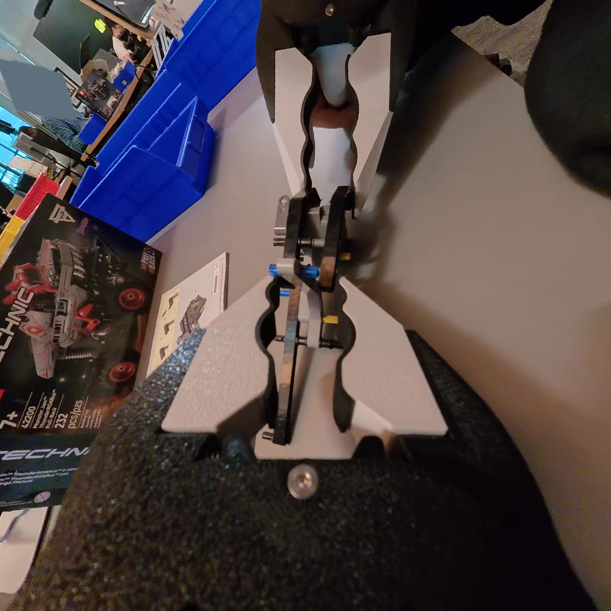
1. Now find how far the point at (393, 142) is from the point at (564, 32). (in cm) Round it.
10
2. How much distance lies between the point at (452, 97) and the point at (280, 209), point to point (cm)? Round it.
17
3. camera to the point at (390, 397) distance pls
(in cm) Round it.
7
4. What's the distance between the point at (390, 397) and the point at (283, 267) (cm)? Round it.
8
